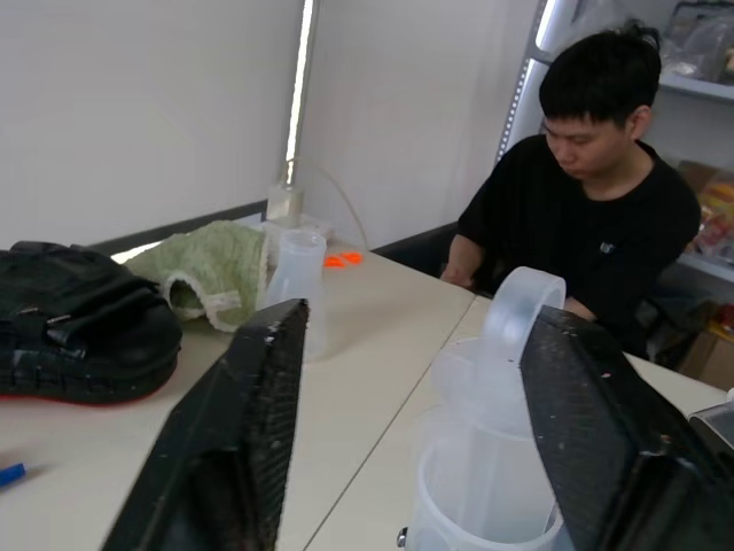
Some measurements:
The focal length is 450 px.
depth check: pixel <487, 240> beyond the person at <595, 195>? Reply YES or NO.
YES
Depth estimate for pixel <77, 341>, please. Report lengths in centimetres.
34.3 cm
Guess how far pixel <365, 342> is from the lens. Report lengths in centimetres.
53.9 cm
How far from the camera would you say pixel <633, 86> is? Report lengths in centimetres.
75.1 cm
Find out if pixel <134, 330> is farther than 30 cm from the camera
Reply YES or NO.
YES
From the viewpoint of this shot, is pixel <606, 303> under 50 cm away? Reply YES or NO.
NO
